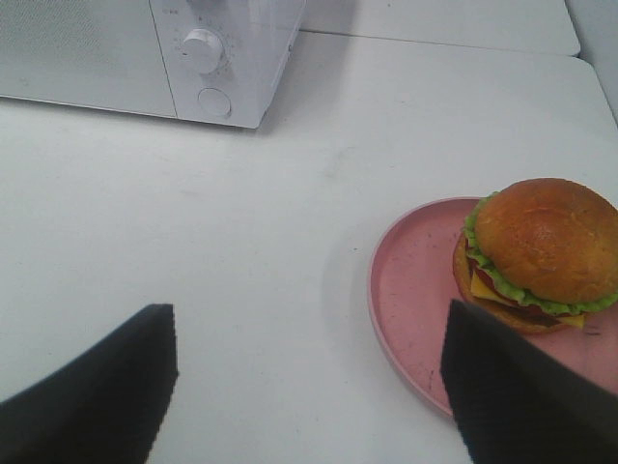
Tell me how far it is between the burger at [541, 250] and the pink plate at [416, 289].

That's roughly 113mm.

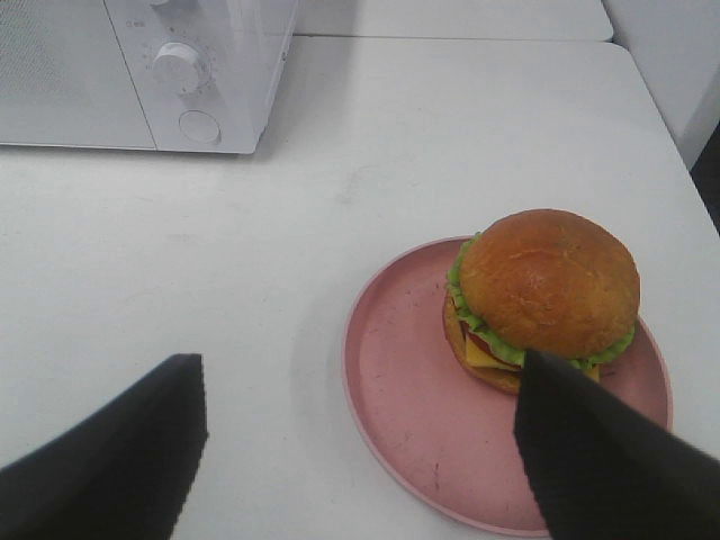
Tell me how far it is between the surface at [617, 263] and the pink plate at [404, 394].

That's roughly 157mm.

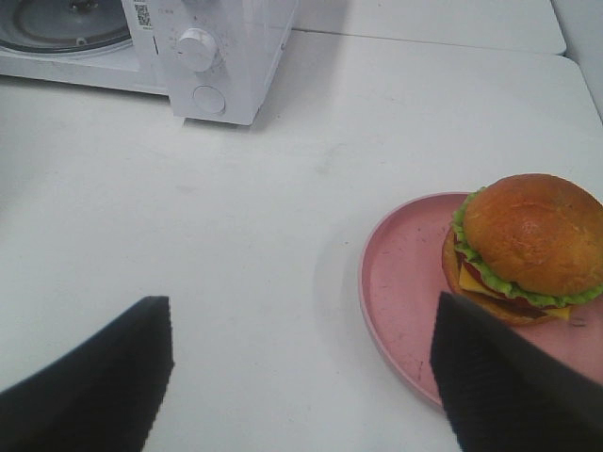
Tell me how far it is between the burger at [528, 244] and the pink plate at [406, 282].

That's roughly 113mm.

